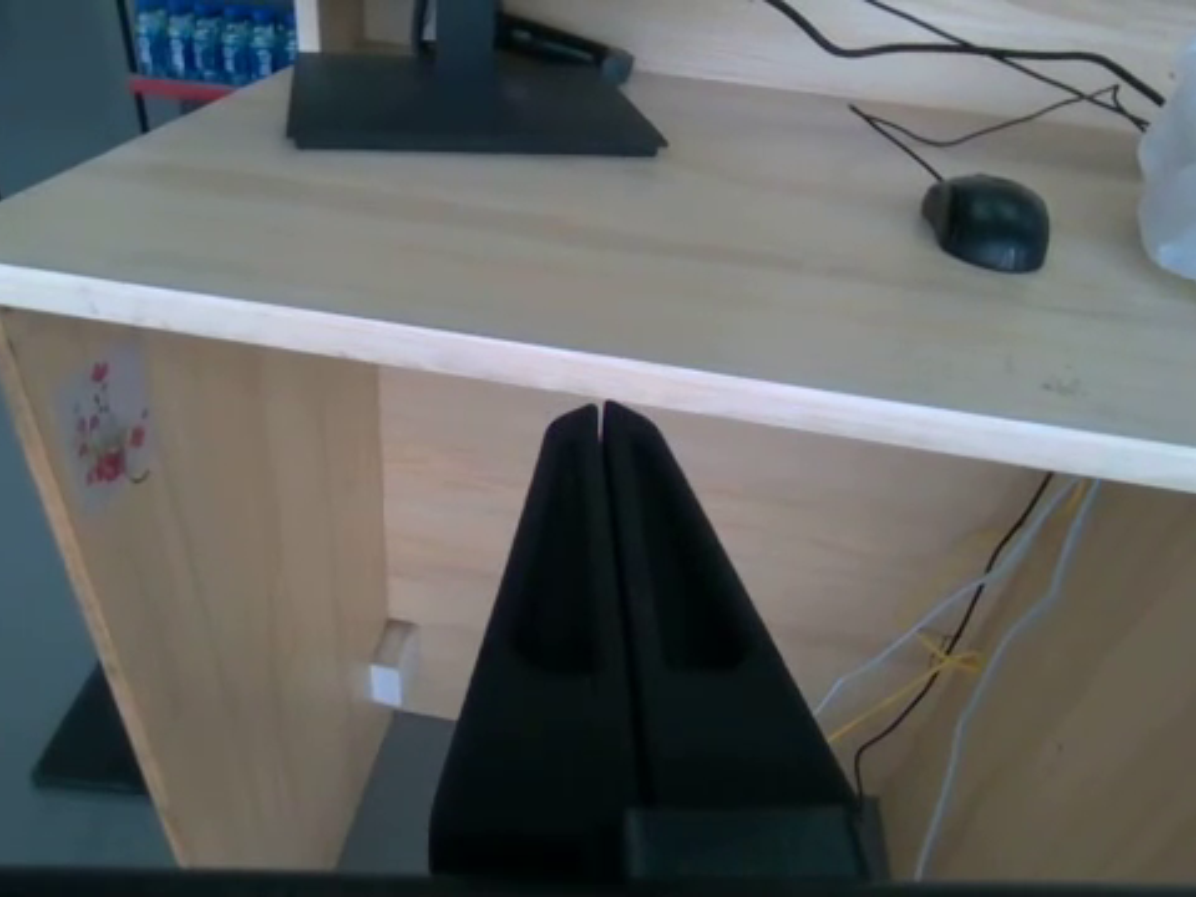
[request] If this picture were rotated 90 degrees clockwise, which of the mouse or the bottle at 185,66 would be further left?
[reply] the mouse
[request] If the bottle at 185,66 and the mouse traded places in a tray, with the bottle at 185,66 moving to where the mouse is, which way in the image would the bottle at 185,66 move, right or left?
[reply] right
[request] Rejecting the object shown lower in the frame, which of the bottle at 185,66 or the mouse would be chosen?
[reply] the bottle
[request] If a person described the mouse as being to the left of the bottle at 185,66 here, did they make an error?
[reply] yes
[request] If I tell someone to run a cable straight from the camera to one object, which needs less cable, the bottle at 185,66 or the mouse?
[reply] the mouse
